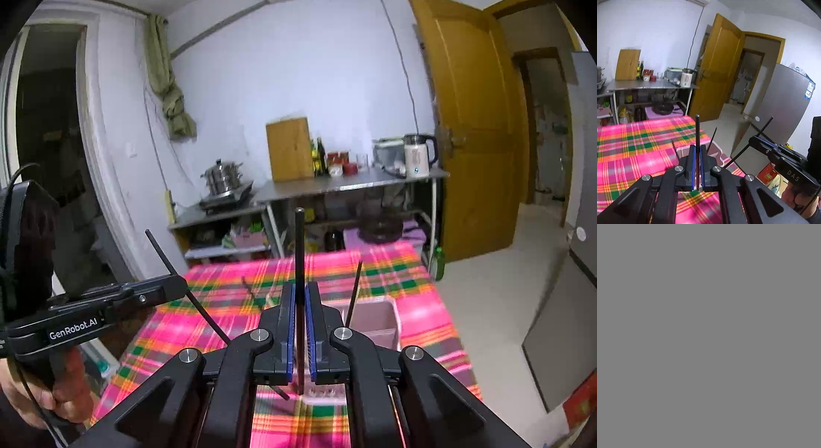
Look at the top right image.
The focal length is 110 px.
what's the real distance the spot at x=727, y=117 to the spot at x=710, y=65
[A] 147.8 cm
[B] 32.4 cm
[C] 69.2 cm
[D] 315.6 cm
[A]
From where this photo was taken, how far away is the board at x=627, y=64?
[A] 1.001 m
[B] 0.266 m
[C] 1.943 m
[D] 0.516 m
[A]
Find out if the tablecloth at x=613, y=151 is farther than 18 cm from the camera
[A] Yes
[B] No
[A]
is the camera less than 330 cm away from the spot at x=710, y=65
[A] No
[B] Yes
[B]
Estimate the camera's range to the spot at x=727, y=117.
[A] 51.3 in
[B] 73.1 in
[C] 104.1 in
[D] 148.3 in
[C]
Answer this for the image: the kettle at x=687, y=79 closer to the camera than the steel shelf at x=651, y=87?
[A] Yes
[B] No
[B]
